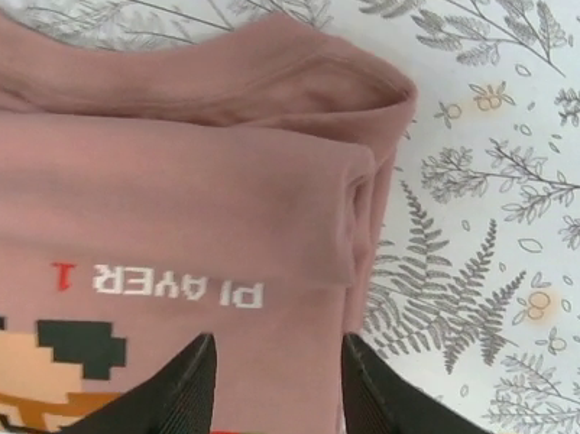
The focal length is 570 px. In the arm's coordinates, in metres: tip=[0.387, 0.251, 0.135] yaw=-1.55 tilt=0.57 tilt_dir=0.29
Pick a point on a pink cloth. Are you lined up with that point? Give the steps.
Pink cloth: at (81, 210)
Spot straight below the gripper: (307, 272)
Offset right in the image ~ -0.088 m
Offset up in the image ~ 0.019 m
Image right, in the arm's axes = (cos(yaw), sin(yaw)) = (cos(-1.55), sin(-1.55)) = (0.021, -1.000)
Image up, in the arm's axes = (-sin(yaw), cos(yaw)) = (1.000, 0.021)
Move = offset right * image right + offset up * image up = -0.088 * (0.021, -1.000) + 0.019 * (1.000, 0.021) = (0.017, 0.088) m
Target = tip + move = (0.387, 0.251) + (0.017, 0.088) = (0.404, 0.339) m
Distance to move = sqrt(0.017**2 + 0.088**2) = 0.090 m
Lined up (within 0.02 m)? 0.090 >= 0.02, so no
